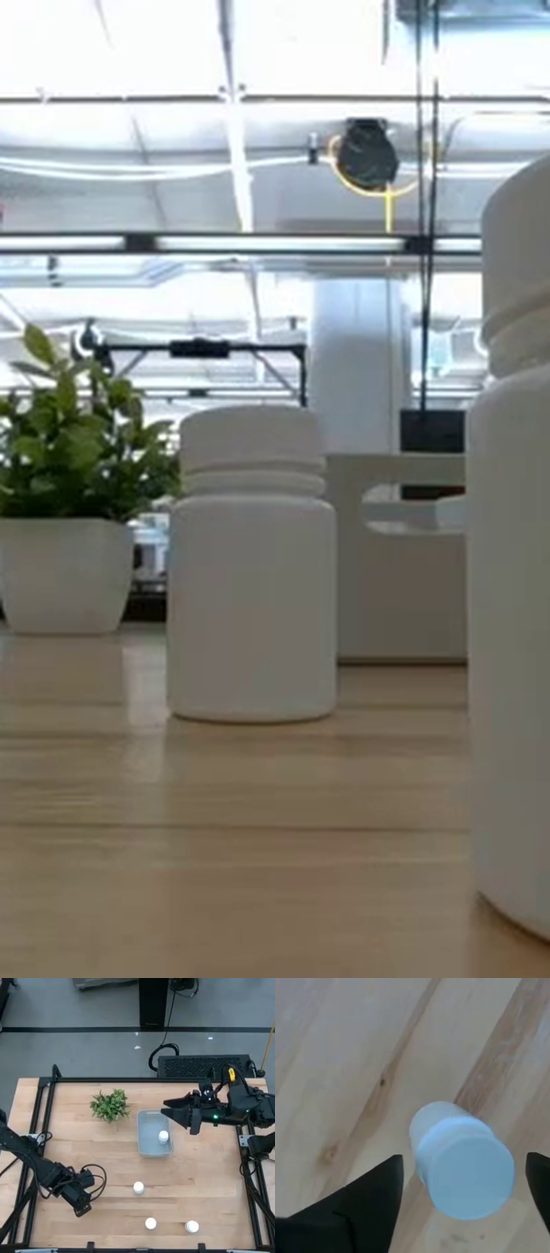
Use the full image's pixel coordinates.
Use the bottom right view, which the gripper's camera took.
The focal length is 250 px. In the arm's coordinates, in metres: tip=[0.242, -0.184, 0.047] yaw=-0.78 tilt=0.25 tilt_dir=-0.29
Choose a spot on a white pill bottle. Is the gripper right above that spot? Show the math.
White pill bottle: at (461, 1168)
Going straight down, the gripper lands at: (463, 1161)
Offset right in the image ~ -0.007 m
Offset up in the image ~ 0.006 m, after correcting for the viewing angle (in raw pixels, the point is below the landing spot)
Image right, in the arm's axes = (cos(yaw), sin(yaw)) = (cos(-0.78), sin(-0.78)) = (0.711, -0.703)
Image up, in the arm's axes = (-sin(yaw), cos(yaw)) = (0.703, 0.711)
Move = offset right * image right + offset up * image up = -0.007 * (0.711, -0.703) + 0.006 * (0.703, 0.711) = (-0.001, 0.009) m
Goal = tip + move = (0.242, -0.184) + (-0.001, 0.009) = (0.241, -0.175) m
Length of the move = sqrt((-0.001)**2 + 0.009**2) = 0.009 m
Lined up (within 0.02 m)? 0.009 < 0.02, so yes
